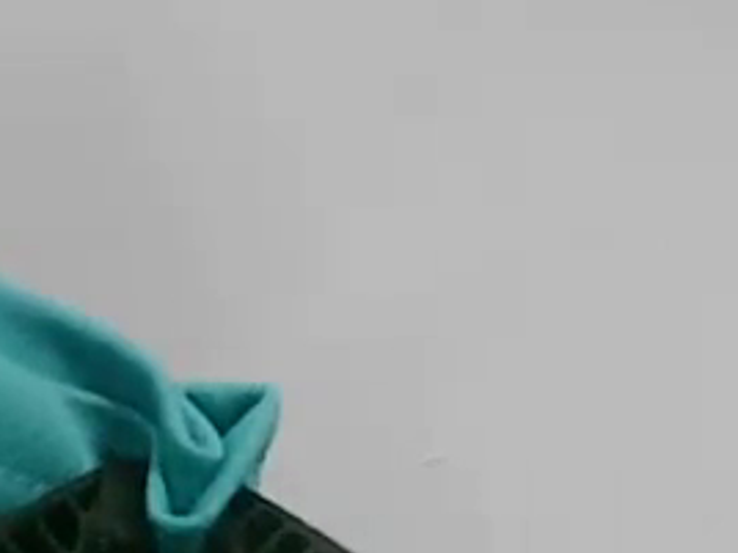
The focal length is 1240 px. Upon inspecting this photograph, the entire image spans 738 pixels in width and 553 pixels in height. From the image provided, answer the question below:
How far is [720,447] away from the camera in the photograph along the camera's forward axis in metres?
0.302

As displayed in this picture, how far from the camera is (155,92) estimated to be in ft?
0.832

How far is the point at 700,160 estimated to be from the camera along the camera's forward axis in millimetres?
304

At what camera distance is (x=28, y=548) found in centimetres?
11.2

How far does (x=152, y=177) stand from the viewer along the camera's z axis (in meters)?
0.252

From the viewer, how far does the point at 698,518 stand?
298mm

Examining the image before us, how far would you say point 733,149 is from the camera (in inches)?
12.11
